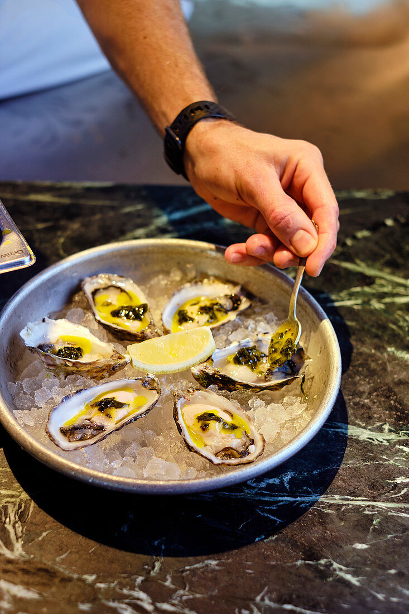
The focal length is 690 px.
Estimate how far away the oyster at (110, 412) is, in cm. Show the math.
Opposite edges: (47, 434), (159, 384)
Physical span ≈ 9.5 cm
Span in the image = √((159 − 47)² + (434 − 384)²) = 123 px
Distance = focal length × physical span / span in the image = 690 × 9.5 / 123 = 53.3 cm
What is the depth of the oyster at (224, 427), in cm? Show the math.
Opposite edges: (174, 394), (263, 450)
Physical span ≈ 8.0 cm
Span in the image = √((263 − 174)² + (450 − 394)²) = 105 px
Distance = focal length × physical span / span in the image = 690 × 8.0 / 105 = 52.6 cm
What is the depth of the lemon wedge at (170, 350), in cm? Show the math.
Opposite edges: (132, 363), (214, 342)
Physical span ≈ 7.0 cm
Span in the image = √((214 − 132)² + (363 − 342)²) = 85 px
Distance = focal length × physical span / span in the image = 690 × 7.0 / 85 = 56.8 cm
